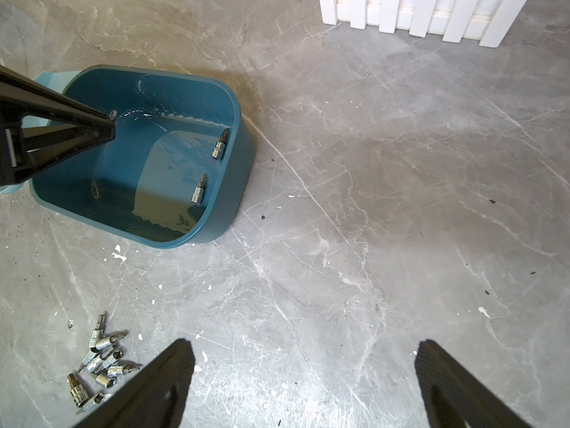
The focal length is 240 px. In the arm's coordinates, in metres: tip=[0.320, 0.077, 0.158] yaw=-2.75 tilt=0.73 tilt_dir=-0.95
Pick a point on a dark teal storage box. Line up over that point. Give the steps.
Dark teal storage box: pixel (241, 147)
Going straight down, the gripper lands at: (331, 308)
Error right in the picture ~ -0.083 m
Error up in the picture ~ 0.148 m
Picture right, in the arm's axes = (cos(yaw), sin(yaw)) = (cos(-2.75), sin(-2.75)) = (-0.924, -0.382)
Picture up, in the arm's axes = (-sin(yaw), cos(yaw)) = (0.382, -0.924)
Move = error right * picture right + error up * picture up = -0.083 * (-0.924, -0.382) + 0.148 * (0.382, -0.924) = (0.133, -0.105) m
New position = tip + move = (0.320, 0.077) + (0.133, -0.105) = (0.453, -0.028) m
Distance to move = sqrt(0.133**2 + (-0.105)**2) = 0.169 m
Lined up to begin with (within 0.02 m)? 0.169 >= 0.02, so no
